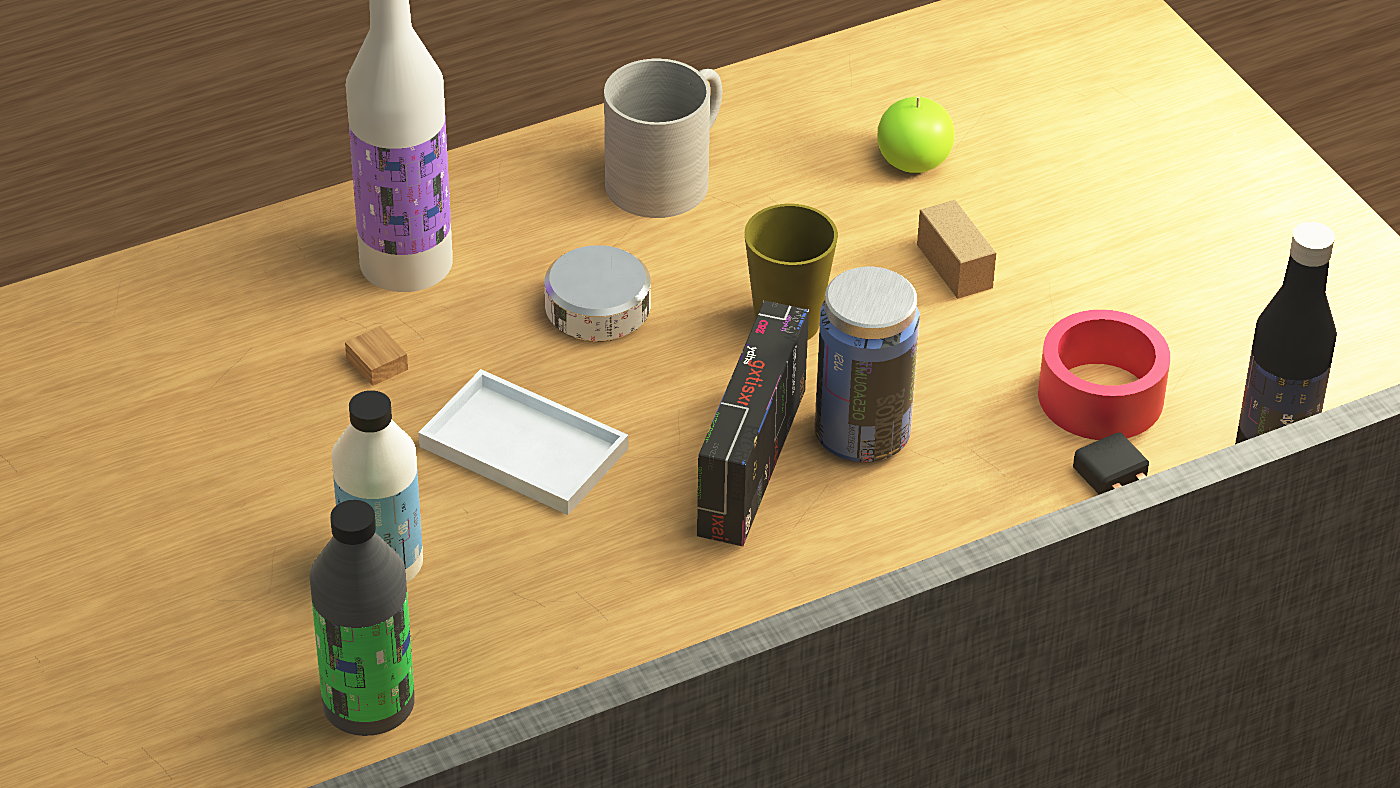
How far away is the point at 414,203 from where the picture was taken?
2.612m

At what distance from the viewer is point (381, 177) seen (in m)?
2.593

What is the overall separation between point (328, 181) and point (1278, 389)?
1866mm

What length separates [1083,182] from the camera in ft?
9.135

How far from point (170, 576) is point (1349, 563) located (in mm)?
937

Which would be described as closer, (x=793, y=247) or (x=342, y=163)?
(x=793, y=247)

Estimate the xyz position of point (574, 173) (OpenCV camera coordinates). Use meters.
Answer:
(-0.106, -0.186, 2.785)

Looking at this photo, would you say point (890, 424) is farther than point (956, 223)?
No

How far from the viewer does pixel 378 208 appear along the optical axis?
261.7 centimetres

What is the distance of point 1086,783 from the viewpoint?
1.925 metres

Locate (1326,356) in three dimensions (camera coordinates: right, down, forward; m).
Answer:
(0.463, -0.028, 2.437)

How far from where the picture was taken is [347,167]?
4093 millimetres

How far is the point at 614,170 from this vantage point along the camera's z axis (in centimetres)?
273.2

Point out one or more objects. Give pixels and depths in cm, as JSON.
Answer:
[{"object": "tray", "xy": [524, 441], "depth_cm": 254.6}, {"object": "bottle", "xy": [362, 626], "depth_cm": 225.5}]

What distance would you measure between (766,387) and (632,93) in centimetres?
38.9

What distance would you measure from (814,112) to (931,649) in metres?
1.147

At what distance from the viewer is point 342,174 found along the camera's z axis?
408.3cm
